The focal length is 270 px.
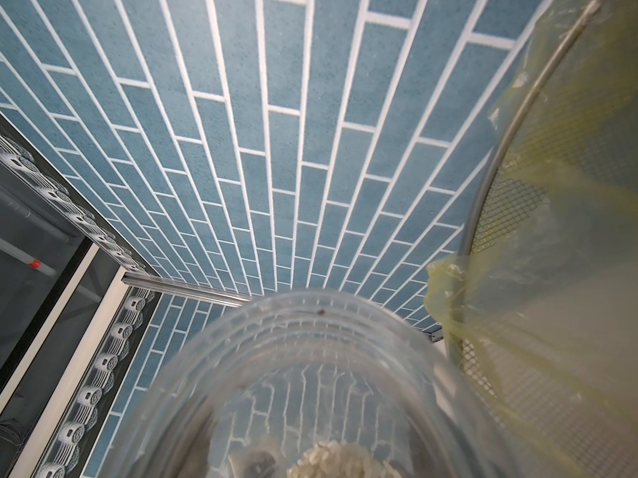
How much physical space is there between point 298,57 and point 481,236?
0.20 meters

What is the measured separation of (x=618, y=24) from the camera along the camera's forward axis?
0.13 m

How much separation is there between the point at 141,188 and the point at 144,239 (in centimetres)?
20.9

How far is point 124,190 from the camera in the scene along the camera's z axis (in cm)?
45.2

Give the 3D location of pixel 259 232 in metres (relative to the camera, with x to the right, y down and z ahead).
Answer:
(-0.112, -0.010, 0.497)

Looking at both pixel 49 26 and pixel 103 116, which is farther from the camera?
pixel 103 116

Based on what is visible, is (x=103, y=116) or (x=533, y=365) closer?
(x=533, y=365)

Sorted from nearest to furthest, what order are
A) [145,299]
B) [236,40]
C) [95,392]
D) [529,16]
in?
[529,16], [236,40], [95,392], [145,299]

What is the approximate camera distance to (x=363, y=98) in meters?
0.27

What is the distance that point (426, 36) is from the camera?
22.2 cm

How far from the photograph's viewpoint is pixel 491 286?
155mm

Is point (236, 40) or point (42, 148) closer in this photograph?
point (236, 40)

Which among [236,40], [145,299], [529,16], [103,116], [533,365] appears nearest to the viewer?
[533,365]

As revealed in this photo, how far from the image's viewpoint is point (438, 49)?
22.7cm

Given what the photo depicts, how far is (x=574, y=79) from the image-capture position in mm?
141

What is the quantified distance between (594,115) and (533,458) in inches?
6.26

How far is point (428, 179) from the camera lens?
33.7 centimetres

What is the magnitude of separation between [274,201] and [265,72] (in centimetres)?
18.3

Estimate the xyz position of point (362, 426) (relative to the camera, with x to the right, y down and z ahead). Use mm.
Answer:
(12, 48, 74)

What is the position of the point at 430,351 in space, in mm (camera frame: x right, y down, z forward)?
(34, 32, 84)

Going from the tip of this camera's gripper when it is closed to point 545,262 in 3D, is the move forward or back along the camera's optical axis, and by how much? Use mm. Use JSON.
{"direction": "forward", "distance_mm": 47}

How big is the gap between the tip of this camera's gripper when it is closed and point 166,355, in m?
0.79

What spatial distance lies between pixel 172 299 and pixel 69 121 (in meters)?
0.57

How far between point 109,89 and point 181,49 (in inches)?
4.63

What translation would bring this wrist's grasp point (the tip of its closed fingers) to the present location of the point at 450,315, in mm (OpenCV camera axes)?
(84, -10, 73)

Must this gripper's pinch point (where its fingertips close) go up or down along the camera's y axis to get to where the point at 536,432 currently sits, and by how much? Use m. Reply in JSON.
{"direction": "down", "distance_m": 0.035}

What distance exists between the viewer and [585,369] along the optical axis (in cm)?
13.8
